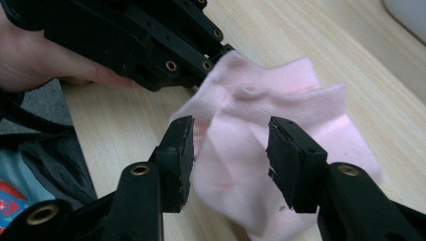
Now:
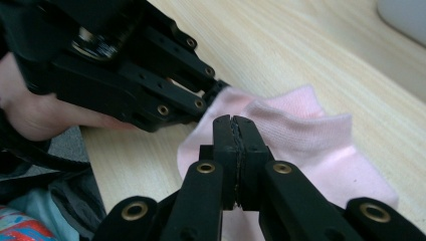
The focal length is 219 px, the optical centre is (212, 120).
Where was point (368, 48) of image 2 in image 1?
[369, 35]
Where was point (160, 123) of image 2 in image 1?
[165, 80]
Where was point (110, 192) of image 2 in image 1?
[95, 155]
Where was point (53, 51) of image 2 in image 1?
out of view
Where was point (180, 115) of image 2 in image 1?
[185, 76]
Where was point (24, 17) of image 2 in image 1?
out of view
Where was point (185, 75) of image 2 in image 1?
[191, 35]
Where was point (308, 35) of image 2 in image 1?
[314, 14]
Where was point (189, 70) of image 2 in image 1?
[197, 29]
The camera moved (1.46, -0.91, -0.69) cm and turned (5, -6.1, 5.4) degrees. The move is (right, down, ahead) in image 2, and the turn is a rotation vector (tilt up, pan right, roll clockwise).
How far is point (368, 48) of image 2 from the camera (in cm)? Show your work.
Same point in image 1: (369, 35)
Lens distortion: small
With the camera's turn undone = (369, 35) rotated by (-5, 6.1, -5.4) degrees = (392, 34)
Shift in x = 392 − 368 = 24 px
Pixels from centre = 392 − 212 = 180 px
Depth = (focal length × move right − pixels from centre × move ahead) ÷ shift = (219 × 1.46 − 180 × (-0.69)) ÷ 24 = (319.74 − (-124.2)) ÷ 24 = 443.94 ÷ 24 = 18.5 cm
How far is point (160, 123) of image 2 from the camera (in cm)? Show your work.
Same point in image 1: (165, 80)
Lens distortion: small
With the camera's turn undone = (165, 80) rotated by (-5, 6.1, -5.4) degrees = (187, 103)
Shift in x = 187 − 160 = 27 px
Pixels from centre = 187 − 212 = -25 px
Depth = (focal length × move right − pixels from centre × move ahead) ÷ shift = (219 × 1.46 − (-25) × (-0.69)) ÷ 27 = (319.74 − 17.25) ÷ 27 = 302.49 ÷ 27 = 11.2 cm
